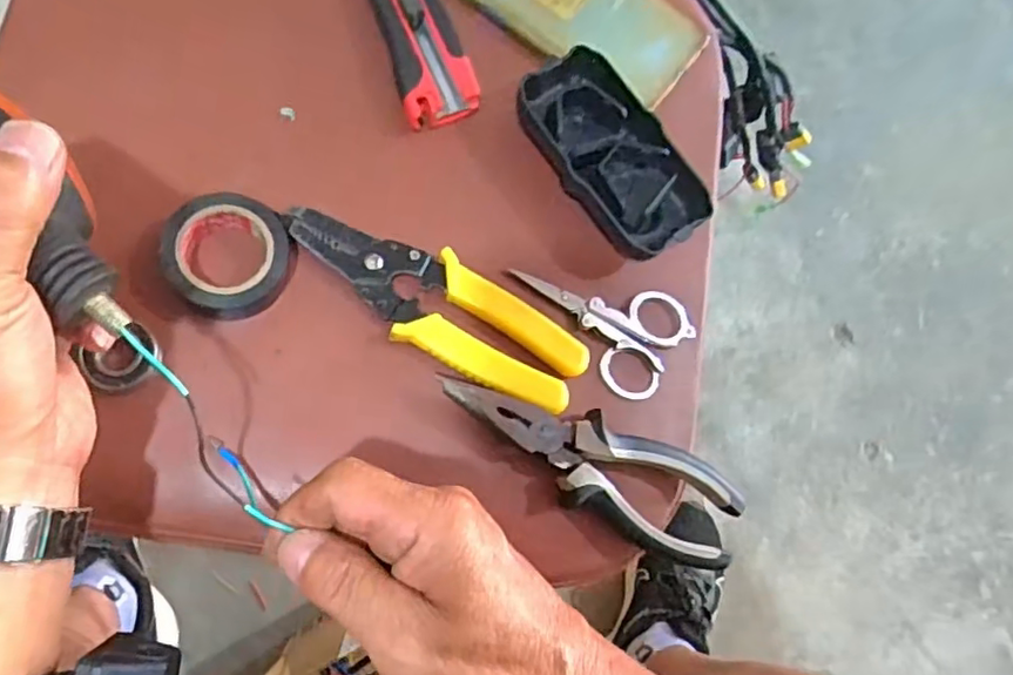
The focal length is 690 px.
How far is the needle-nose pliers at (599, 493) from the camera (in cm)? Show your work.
Opposite edges: (441, 375), (739, 516)
Actual span across the line of sight ≈ 15.4 cm
Span in pixels = √((739 - 441)² + (516 - 375)²) = 330 px
Depth = focal length × actual span / span in pixels = 690 × 15.4 / 330 = 32.2 cm
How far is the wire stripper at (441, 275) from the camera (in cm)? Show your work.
Opposite edges: (282, 216), (588, 369)
Actual span across the line of sight ≈ 16.6 cm
Span in pixels = √((588 - 282)² + (369 - 216)²) = 342 px
Depth = focal length × actual span / span in pixels = 690 × 16.6 / 342 = 33.5 cm
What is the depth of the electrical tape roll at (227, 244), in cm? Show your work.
Opposite edges: (158, 256), (294, 256)
Actual span across the line of sight ≈ 6.4 cm
Span in pixels = 294 - 158 = 136 px
Depth = focal length × actual span / span in pixels = 690 × 6.4 / 136 = 32.5 cm
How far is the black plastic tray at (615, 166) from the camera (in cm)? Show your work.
Opposite edges: (545, 65), (676, 243)
Actual span across the line of sight ≈ 11.3 cm
Span in pixels = √((676 - 545)² + (243 - 65)²) = 221 px
Depth = focal length × actual span / span in pixels = 690 × 11.3 / 221 = 35.3 cm
